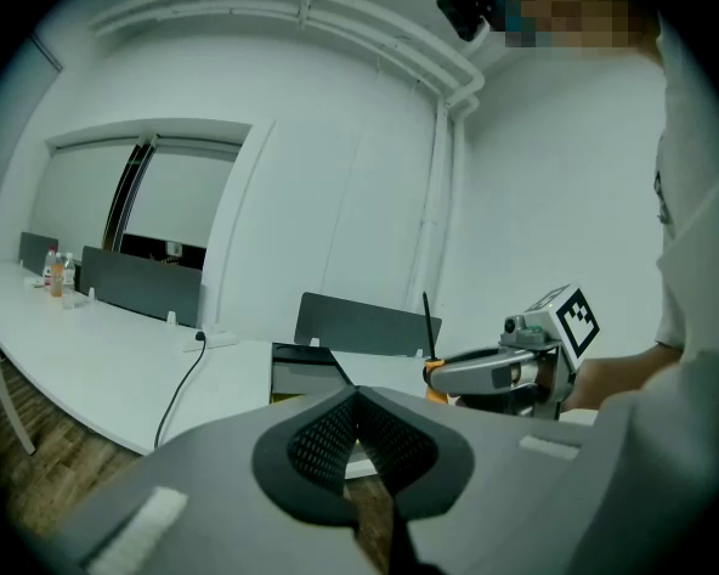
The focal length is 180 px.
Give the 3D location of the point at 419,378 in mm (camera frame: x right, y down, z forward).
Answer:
(254, 380, 697)

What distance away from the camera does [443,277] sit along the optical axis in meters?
1.08

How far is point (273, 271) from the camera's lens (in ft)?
2.66

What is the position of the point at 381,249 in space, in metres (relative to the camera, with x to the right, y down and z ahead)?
(0.125, -0.210, 1.005)

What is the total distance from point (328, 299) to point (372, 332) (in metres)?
0.27

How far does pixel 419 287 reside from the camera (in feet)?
3.30

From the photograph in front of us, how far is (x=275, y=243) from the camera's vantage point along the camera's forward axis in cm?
80.6

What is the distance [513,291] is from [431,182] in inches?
31.93

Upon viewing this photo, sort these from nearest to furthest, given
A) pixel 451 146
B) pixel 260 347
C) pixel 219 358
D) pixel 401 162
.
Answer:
1. pixel 219 358
2. pixel 260 347
3. pixel 401 162
4. pixel 451 146

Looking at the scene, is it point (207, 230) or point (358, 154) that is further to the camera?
point (358, 154)

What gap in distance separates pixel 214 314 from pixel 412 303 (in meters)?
1.01

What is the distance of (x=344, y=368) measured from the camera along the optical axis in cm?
65.6

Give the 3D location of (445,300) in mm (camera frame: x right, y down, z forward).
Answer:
(515, 78, 1046)

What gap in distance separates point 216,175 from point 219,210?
0.38 m

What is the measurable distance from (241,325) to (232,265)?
0.28 metres

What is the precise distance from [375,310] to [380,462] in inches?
31.49

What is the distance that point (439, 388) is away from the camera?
5.93 inches

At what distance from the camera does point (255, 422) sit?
2.14 inches

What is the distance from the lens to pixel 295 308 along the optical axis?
85.4 cm

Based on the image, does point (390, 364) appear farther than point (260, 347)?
Yes

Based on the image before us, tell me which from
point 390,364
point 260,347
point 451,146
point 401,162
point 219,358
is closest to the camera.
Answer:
point 219,358

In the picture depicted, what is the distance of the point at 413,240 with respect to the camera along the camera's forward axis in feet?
3.54

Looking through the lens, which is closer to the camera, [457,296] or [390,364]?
[390,364]
